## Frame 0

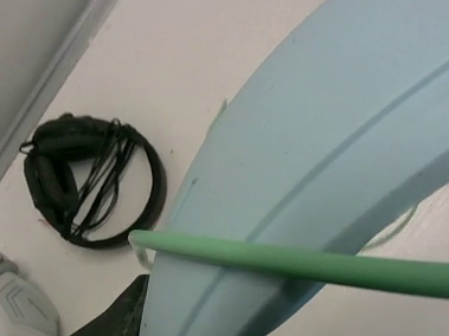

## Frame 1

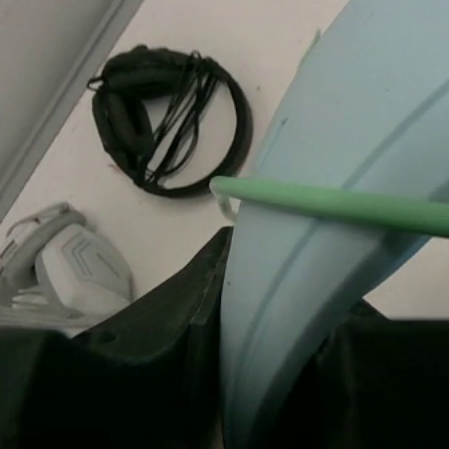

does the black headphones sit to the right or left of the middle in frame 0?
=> left
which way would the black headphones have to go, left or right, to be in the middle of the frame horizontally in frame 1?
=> right
